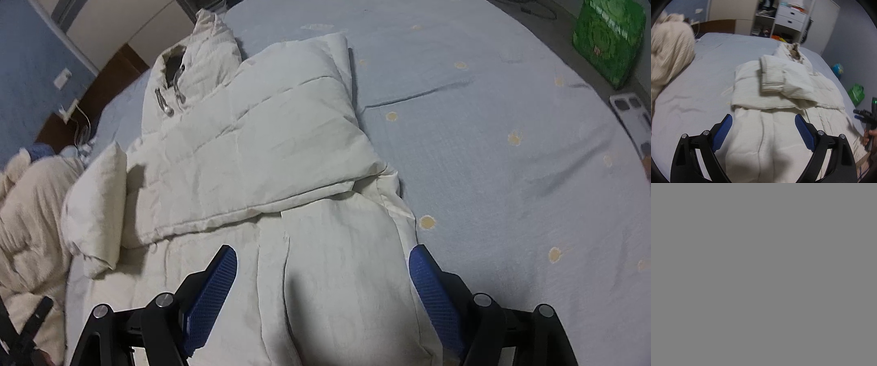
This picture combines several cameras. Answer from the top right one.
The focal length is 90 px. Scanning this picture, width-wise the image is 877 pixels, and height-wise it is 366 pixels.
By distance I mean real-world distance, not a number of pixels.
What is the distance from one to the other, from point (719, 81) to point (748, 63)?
0.149m

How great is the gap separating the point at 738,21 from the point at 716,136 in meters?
1.633

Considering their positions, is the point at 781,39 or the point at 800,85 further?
the point at 781,39

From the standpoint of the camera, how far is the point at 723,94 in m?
0.277

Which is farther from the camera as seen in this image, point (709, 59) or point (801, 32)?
point (801, 32)

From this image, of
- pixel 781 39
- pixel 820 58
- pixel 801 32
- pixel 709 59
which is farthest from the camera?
pixel 781 39

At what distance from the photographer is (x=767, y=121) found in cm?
20.4

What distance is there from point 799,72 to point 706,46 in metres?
0.731

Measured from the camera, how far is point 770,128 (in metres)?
0.195

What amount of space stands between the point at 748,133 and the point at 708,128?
0.401 ft

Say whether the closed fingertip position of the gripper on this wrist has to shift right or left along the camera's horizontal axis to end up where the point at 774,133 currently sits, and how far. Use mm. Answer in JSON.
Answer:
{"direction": "right", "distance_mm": 25}

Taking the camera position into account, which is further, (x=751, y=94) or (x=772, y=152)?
(x=751, y=94)

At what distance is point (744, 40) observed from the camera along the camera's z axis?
2.318ft

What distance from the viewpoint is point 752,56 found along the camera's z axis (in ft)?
1.689

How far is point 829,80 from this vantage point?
414 mm

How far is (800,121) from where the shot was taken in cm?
9.7

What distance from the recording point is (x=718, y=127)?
0.078m

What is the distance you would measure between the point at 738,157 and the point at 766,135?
8.4cm

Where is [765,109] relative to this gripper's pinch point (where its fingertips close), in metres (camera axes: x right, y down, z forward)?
(0.005, 0.011, 0.101)

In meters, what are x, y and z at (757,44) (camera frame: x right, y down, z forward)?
(-0.057, -0.433, 0.685)

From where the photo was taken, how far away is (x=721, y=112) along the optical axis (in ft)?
0.753

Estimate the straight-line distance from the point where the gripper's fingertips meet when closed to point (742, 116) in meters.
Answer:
0.088

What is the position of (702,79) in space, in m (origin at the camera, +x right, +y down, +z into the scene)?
(-0.273, -0.059, 0.310)

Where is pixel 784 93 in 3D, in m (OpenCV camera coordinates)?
(0.054, 0.002, 0.226)

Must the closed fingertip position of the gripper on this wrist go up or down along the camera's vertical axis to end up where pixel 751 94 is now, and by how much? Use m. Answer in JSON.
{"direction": "up", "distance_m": 0.029}

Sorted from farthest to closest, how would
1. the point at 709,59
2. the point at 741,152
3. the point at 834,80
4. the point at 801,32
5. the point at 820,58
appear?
the point at 801,32 > the point at 820,58 > the point at 834,80 > the point at 709,59 > the point at 741,152

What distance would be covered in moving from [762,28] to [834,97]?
1827mm
